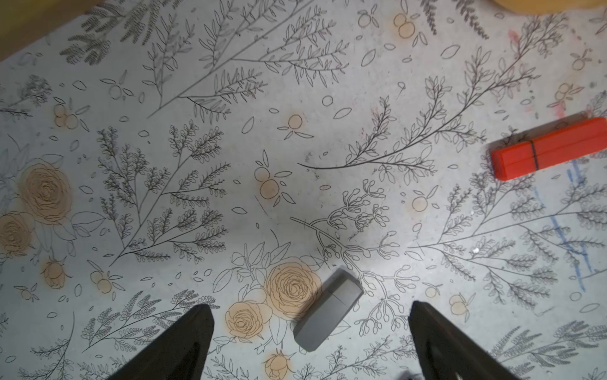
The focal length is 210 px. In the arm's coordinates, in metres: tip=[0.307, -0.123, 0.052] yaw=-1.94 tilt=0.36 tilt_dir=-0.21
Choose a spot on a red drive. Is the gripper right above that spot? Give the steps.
Red drive: pixel (552, 148)
Where the gripper would land: (311, 265)
Gap right in the image ≈ 0.130 m
Gap up in the image ≈ 0.069 m
Image right, in the arm's axes = (cos(yaw), sin(yaw)) = (cos(-1.94), sin(-1.94)) = (-0.361, -0.933)
Image up, in the arm's axes = (-sin(yaw), cos(yaw)) = (0.933, -0.361)
Move = gap right * image right + gap up * image up = 0.130 * (-0.361, -0.933) + 0.069 * (0.933, -0.361) = (0.017, -0.146) m
Target = tip + move = (0.307, -0.123) + (0.017, -0.146) = (0.324, -0.269) m
Distance to move = sqrt(0.017^2 + (-0.146)^2) = 0.147 m
Lined up (within 0.02 m)? 0.147 >= 0.02, so no
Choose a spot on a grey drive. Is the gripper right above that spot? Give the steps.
Grey drive: pixel (328, 309)
Where the gripper would land: (311, 265)
Gap right in the image ≈ 0.010 m
Gap up in the image ≈ -0.024 m
Image right, in the arm's axes = (cos(yaw), sin(yaw)) = (cos(-1.94), sin(-1.94)) = (-0.361, -0.933)
Image up, in the arm's axes = (-sin(yaw), cos(yaw)) = (0.933, -0.361)
Move = gap right * image right + gap up * image up = 0.010 * (-0.361, -0.933) + (-0.024) * (0.933, -0.361) = (-0.026, -0.001) m
Target = tip + move = (0.307, -0.123) + (-0.026, -0.001) = (0.281, -0.124) m
Distance to move = sqrt((-0.026)^2 + (-0.001)^2) = 0.026 m
Lined up (within 0.02 m)? 0.026 >= 0.02, so no
